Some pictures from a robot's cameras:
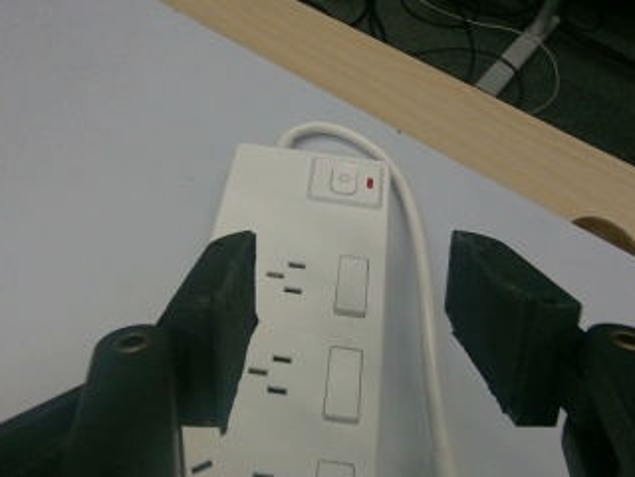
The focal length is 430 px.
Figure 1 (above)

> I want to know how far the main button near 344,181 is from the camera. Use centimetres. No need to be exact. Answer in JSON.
{"value_cm": 22}
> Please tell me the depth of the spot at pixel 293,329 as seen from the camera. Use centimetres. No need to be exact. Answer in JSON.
{"value_cm": 19}
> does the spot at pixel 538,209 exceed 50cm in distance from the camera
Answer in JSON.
{"value": false}
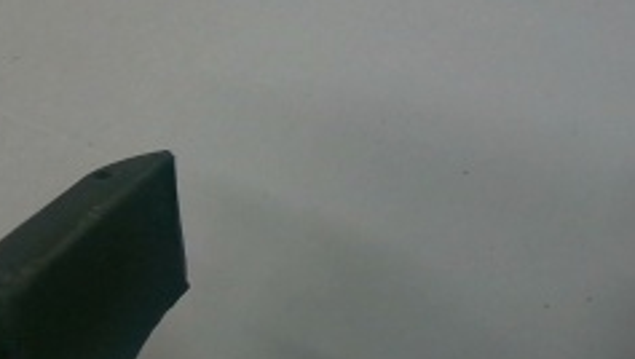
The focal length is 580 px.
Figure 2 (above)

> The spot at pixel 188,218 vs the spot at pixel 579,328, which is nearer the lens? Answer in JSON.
{"value": "spot at pixel 579,328"}
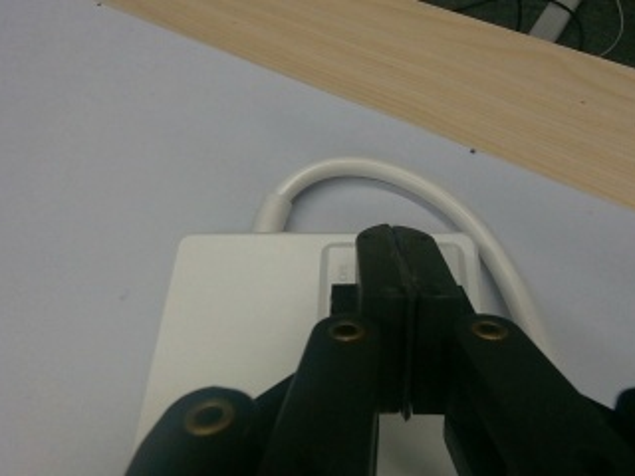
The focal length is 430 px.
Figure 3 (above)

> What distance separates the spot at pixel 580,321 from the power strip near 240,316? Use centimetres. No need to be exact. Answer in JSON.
{"value_cm": 10}
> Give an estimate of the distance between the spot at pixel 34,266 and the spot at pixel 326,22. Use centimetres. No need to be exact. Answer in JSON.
{"value_cm": 18}
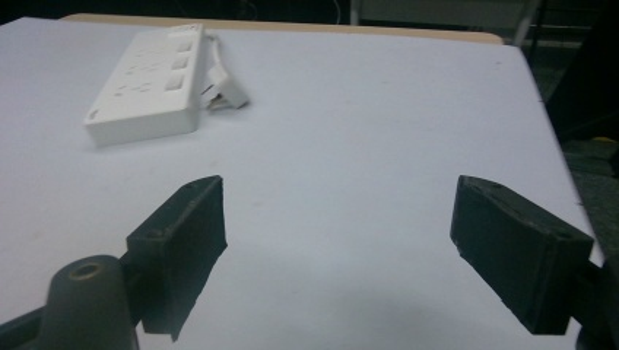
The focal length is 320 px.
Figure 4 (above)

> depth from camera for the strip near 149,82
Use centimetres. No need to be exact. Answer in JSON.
{"value_cm": 30}
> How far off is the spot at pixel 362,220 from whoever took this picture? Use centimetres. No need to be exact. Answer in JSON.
{"value_cm": 20}
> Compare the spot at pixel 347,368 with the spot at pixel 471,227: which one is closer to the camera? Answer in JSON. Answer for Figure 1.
{"value": "spot at pixel 347,368"}
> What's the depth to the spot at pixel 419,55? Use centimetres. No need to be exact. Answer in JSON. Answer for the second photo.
{"value_cm": 14}
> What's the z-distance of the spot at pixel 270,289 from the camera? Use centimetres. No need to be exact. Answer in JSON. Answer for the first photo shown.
{"value_cm": 19}
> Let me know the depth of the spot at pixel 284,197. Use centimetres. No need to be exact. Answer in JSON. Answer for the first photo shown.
{"value_cm": 22}
